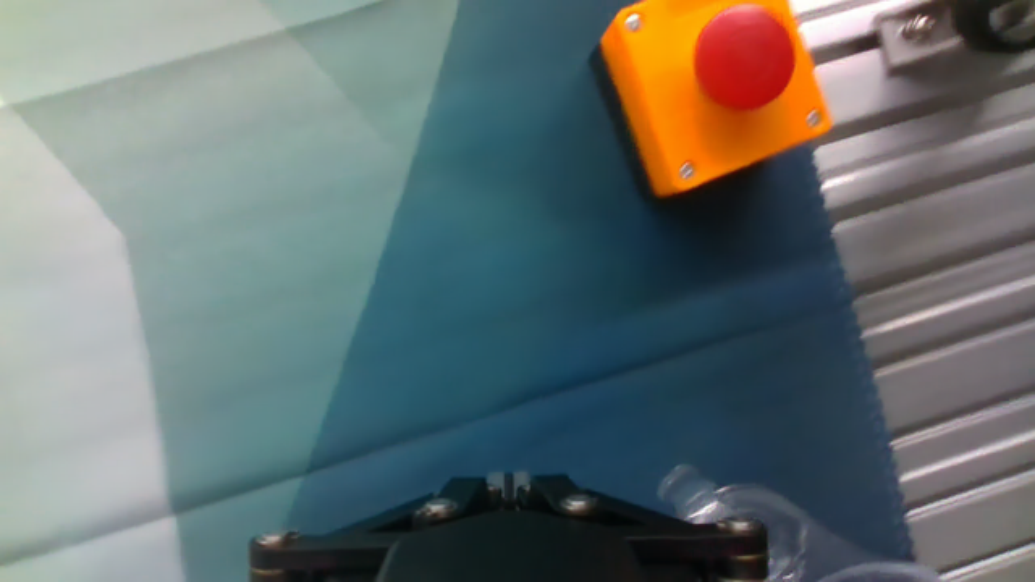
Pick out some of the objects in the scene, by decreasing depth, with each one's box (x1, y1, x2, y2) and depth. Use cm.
1. clear plastic bottle: [658, 466, 940, 582]; 38.0 cm
2. metal bracket: [875, 0, 964, 73]; 37.0 cm
3. blue cloth: [293, 0, 910, 558]; 36.6 cm
4. orange emergency stop button: [600, 0, 831, 196]; 28.4 cm

